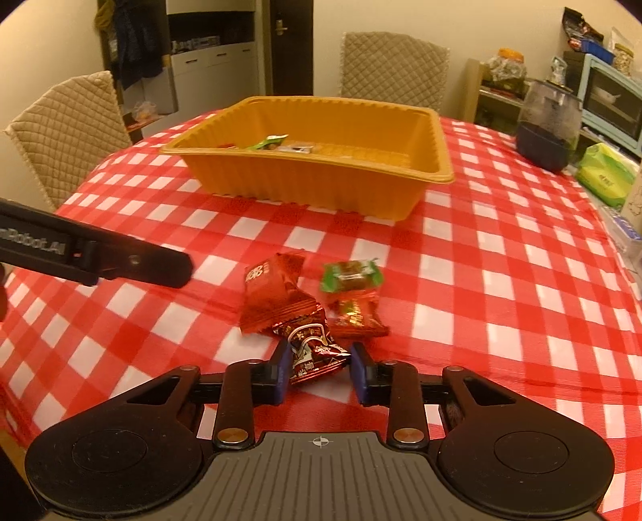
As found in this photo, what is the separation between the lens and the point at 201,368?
165 millimetres

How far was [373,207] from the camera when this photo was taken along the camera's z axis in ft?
0.857

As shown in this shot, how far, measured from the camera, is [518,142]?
43.5 cm

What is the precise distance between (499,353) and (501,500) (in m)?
0.163

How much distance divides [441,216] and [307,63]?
3147 mm

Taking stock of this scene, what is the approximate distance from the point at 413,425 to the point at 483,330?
0.153 metres

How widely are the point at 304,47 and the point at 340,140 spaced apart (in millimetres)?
2997

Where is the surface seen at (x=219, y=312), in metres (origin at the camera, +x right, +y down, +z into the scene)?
(-0.069, 0.024, 0.195)

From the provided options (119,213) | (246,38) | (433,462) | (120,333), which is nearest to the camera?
(433,462)

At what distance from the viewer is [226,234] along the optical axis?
0.255 meters

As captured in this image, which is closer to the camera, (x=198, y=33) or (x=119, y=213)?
(x=119, y=213)

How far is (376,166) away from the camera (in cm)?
21.1

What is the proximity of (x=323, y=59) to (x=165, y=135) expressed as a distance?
3.690 feet

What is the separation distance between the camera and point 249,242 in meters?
0.247

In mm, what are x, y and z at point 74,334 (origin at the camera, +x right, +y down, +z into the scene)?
(-194, 45, 174)

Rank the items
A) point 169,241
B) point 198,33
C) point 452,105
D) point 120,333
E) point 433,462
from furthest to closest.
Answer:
point 198,33, point 452,105, point 169,241, point 120,333, point 433,462

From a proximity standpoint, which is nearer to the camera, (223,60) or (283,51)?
(223,60)

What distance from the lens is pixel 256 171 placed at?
0.258 metres

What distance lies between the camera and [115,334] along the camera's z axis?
0.178m

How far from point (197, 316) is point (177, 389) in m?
0.127

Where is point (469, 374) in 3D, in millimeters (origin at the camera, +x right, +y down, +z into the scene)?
(48, 31, 84)

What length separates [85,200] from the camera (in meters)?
0.322

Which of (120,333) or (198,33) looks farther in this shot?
(198,33)
